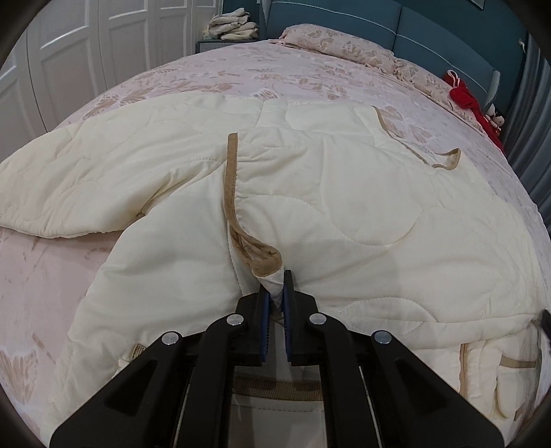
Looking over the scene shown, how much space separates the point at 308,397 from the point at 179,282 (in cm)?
8.4

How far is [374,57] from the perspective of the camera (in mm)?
792

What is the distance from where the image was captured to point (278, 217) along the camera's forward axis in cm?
12.4

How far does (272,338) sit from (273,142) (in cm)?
13.3

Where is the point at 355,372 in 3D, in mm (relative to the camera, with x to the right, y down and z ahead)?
(24, 45, 49)

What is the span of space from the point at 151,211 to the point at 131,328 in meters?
0.068

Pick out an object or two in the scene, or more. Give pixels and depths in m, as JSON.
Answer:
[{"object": "cream quilted garment", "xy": [327, 206], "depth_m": 0.134}, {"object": "pink floral bedspread", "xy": [240, 72], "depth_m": 0.381}]

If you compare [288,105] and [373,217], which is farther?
[288,105]

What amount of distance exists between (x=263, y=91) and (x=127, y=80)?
35.5 cm

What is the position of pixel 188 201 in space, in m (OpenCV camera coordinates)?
(-0.053, -0.013, 0.119)

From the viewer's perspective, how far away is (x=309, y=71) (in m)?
0.471

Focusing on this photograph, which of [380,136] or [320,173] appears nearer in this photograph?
[320,173]

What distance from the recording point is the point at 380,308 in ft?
0.339

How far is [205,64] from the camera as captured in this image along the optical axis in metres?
0.419

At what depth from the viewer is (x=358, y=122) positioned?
0.223m

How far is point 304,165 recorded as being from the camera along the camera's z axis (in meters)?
0.143

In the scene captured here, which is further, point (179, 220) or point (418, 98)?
point (418, 98)

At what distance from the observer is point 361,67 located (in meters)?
0.760
